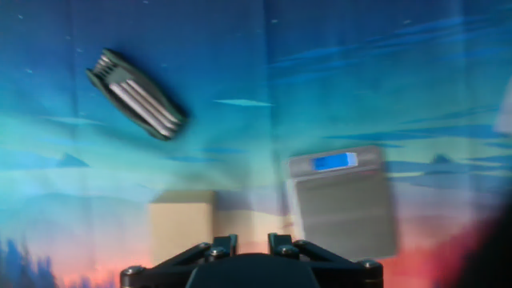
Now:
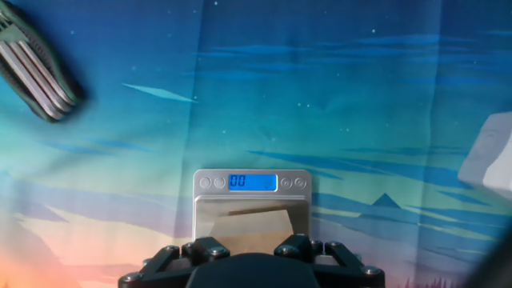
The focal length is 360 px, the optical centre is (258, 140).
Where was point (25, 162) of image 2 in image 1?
[147, 176]
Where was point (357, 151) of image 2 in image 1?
[411, 122]
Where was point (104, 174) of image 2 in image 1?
[211, 175]
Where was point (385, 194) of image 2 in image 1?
[438, 153]
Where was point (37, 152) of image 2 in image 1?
[155, 167]
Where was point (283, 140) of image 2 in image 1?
[350, 123]
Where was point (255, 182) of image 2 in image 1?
[335, 161]
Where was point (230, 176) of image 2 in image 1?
[314, 159]
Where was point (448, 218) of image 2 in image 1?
[493, 163]
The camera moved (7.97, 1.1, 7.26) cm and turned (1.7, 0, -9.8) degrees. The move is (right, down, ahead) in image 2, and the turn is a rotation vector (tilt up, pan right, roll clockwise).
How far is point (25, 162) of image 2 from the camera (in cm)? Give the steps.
Same point in image 1: (147, 176)
Lens distortion: small
Without the rotation = (147, 176) rotated by (-1.7, 0, 9.8) degrees = (141, 167)
Parallax in x = 141 − 25 = 116 px
Pixels from centre = 141 − 258 = -117 px
Depth = (focal length × move right − pixels from centre × move ahead) / parallax = (360 × 7.97 − (-117) × 7.26) / 116 = (2869.2 − (-849.42)) / 116 = 3718.62 / 116 = 32.1 cm
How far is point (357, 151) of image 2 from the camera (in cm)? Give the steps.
Same point in image 1: (411, 122)
Lens distortion: small
Without the rotation = (411, 122) rotated by (-1.7, 0, 9.8) degrees = (411, 159)
Parallax in x = 411 − 357 = 54 px
Pixels from centre = 411 − 258 = 153 px
Depth = (focal length × move right − pixels from centre × move ahead) / parallax = (360 × 7.97 − 153 × 7.26) / 54 = (2869.2 − 1110.78) / 54 = 1758.42 / 54 = 32.6 cm
